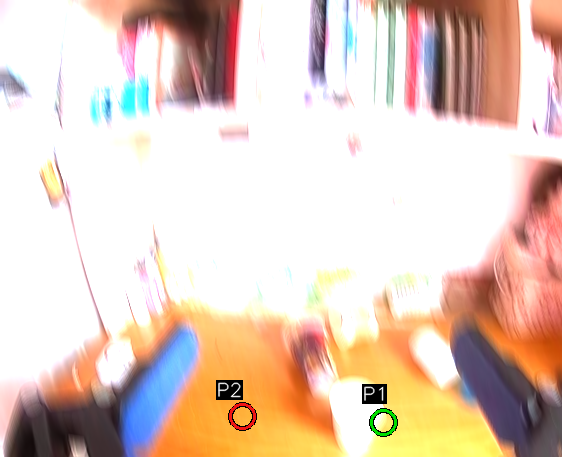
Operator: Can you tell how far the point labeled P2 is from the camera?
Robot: About 0.426 m.
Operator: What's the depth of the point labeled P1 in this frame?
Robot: About 0.396 m.
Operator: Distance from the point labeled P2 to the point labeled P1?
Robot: About 0.230 m.
